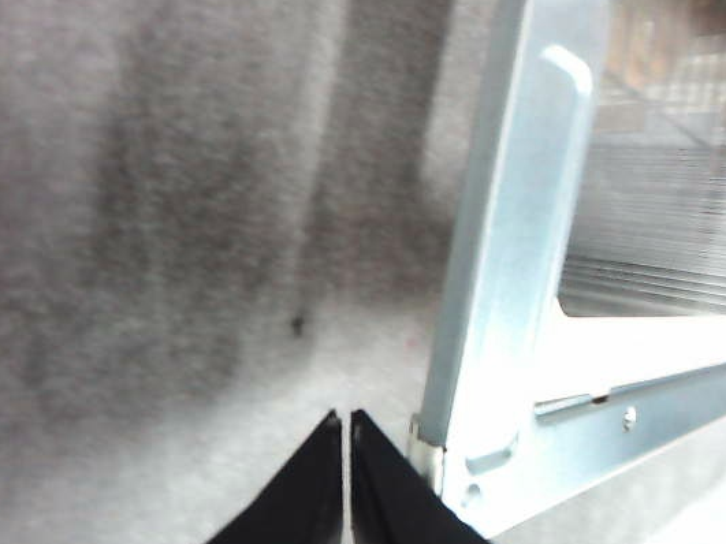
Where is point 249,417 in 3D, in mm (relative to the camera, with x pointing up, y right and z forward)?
(-32, -25, 136)

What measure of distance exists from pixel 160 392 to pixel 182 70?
0.196ft

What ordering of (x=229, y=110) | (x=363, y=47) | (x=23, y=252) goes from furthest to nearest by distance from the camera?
(x=363, y=47) → (x=229, y=110) → (x=23, y=252)

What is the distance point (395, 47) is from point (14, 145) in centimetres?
8.7

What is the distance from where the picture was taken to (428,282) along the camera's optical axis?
172 millimetres

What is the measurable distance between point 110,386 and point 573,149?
9.3cm

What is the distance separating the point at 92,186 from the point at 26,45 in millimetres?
22

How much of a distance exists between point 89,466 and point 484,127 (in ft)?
0.30

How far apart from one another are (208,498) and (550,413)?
0.07 metres

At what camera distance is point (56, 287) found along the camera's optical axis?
100 millimetres

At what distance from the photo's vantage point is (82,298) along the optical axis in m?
0.10

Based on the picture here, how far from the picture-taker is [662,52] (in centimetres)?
25.2

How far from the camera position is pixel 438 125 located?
16.2 centimetres

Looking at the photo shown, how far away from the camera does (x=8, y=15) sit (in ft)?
0.29

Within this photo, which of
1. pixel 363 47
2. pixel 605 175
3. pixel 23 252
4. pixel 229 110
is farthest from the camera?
pixel 605 175

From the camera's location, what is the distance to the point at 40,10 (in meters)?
0.09

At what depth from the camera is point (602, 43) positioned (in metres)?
0.11

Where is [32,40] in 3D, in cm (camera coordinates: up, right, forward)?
(3.4, -4.8, 9.1)

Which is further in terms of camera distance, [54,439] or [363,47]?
[363,47]

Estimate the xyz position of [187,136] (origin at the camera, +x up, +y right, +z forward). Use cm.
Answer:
(2.5, -3.2, 11.2)

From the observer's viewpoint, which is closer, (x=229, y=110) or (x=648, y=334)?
(x=229, y=110)

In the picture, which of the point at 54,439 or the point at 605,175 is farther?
the point at 605,175

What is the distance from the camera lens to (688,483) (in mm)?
456
